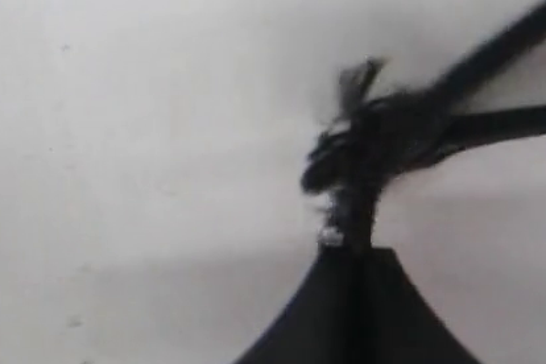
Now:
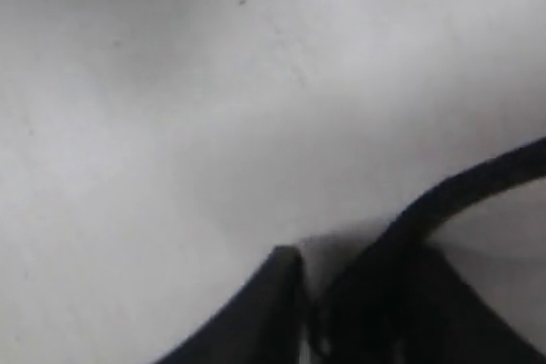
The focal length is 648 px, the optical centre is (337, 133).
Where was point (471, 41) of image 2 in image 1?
out of view
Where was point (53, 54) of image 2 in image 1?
out of view
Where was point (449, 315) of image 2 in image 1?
on the gripper
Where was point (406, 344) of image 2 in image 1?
on the gripper
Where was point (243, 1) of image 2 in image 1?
out of view
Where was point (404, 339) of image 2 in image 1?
on the gripper
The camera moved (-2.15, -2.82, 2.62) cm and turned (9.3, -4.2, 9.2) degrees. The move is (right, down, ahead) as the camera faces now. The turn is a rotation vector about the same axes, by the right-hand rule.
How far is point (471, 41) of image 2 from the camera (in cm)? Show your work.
In image 1: out of view, so can't triangulate
Depth by eye ≈ 11.0 cm
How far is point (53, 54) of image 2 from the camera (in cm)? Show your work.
In image 1: out of view, so can't triangulate
Depth by eye ≈ 12.6 cm
